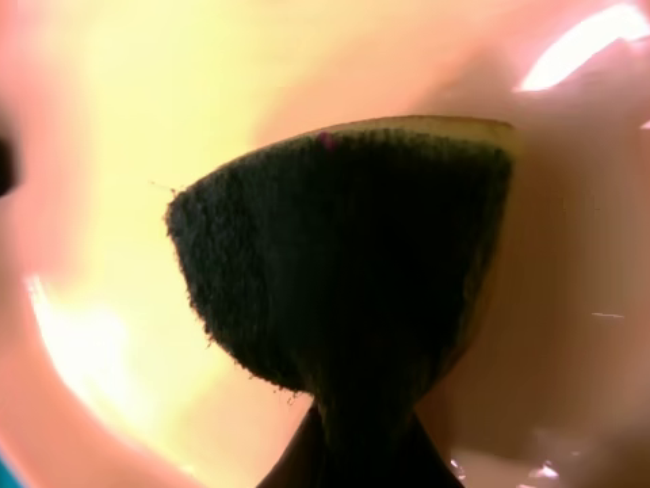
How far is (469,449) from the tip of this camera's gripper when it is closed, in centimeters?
2.9

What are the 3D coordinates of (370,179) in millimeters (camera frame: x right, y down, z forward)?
(8, -11, 72)

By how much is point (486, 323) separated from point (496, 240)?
0.76 inches

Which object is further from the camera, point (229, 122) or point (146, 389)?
point (146, 389)

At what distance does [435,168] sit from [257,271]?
0.036 m

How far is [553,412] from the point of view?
8.9 centimetres

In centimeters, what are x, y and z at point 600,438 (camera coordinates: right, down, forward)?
(5.7, 4.0, 8.6)

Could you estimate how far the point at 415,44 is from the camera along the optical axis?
0.272ft

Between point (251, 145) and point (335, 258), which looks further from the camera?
point (251, 145)

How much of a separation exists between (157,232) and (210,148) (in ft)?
0.090

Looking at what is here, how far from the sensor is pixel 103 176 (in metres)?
0.117

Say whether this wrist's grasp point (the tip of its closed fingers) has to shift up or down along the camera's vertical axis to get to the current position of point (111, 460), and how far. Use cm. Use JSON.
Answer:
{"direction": "down", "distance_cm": 3.0}

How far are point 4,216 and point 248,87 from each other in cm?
8.4

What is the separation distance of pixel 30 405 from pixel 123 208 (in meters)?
0.069

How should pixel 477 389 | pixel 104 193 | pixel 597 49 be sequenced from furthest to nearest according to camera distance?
pixel 104 193 > pixel 477 389 > pixel 597 49

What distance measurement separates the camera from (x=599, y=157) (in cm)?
7.6

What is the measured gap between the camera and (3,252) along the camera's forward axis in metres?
0.132

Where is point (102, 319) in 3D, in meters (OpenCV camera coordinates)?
(-0.063, 0.021, 0.129)

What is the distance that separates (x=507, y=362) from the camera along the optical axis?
9.0 cm

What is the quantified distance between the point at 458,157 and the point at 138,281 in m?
0.090

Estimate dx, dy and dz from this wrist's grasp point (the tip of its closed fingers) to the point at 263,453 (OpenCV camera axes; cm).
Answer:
(-2.4, 2.2, 2.6)

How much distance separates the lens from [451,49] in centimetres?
8.1

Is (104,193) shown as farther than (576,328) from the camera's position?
Yes

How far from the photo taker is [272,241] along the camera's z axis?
0.249 feet

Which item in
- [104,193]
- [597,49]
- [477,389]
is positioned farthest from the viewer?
[104,193]

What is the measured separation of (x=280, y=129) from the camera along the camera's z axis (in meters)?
0.096

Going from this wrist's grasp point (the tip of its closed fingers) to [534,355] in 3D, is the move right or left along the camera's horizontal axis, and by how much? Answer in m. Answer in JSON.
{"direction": "right", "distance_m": 0.036}
